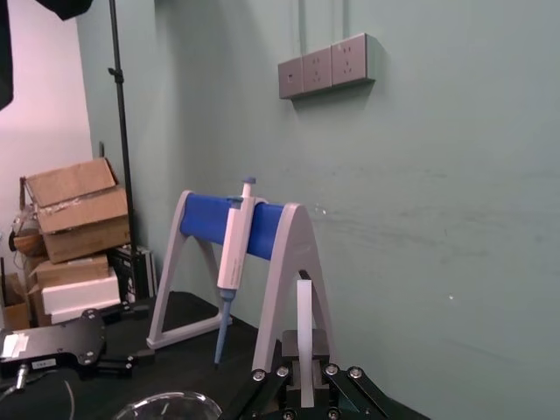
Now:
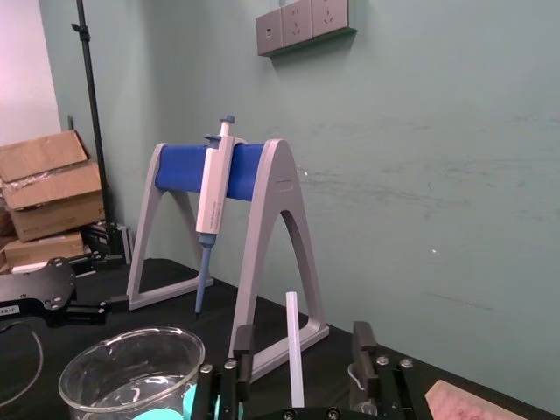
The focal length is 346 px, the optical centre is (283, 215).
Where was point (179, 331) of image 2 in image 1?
[202, 397]
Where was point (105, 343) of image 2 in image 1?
[132, 406]
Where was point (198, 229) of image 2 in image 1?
[219, 285]
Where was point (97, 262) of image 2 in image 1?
[126, 312]
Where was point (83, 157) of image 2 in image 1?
[112, 183]
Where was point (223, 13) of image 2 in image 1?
[247, 57]
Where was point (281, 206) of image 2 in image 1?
[298, 267]
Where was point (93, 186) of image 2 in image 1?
[120, 211]
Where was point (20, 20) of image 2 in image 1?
[62, 55]
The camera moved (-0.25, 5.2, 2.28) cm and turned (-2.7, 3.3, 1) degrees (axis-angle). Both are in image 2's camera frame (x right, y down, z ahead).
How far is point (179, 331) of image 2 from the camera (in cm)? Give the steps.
Same point in image 1: (202, 397)
Lens distortion: small
Corrected for the turn = (202, 397) rotated by (2.7, -3.3, -1) degrees = (186, 381)
Parallax in y = 381 - 331 = 50 px
Pixels from centre = 381 - 215 = 166 px
Depth = (focal length * move down - pixels from centre * move ahead) / parallax = (346 * 5.2 - 166 * 2.28) / 50 = (1799.2 - 378.48) / 50 = 1420.72 / 50 = 28.4 cm
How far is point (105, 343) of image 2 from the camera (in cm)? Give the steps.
Same point in image 1: (132, 406)
Lens distortion: small
Corrected for the turn = (132, 406) rotated by (2.7, -3.3, -1) degrees = (115, 393)
Parallax in y = 393 - 343 = 50 px
Pixels from centre = 393 - 215 = 178 px
Depth = (focal length * move down - pixels from centre * move ahead) / parallax = (346 * 5.2 - 178 * 2.28) / 50 = (1799.2 - 405.84) / 50 = 1393.36 / 50 = 27.9 cm
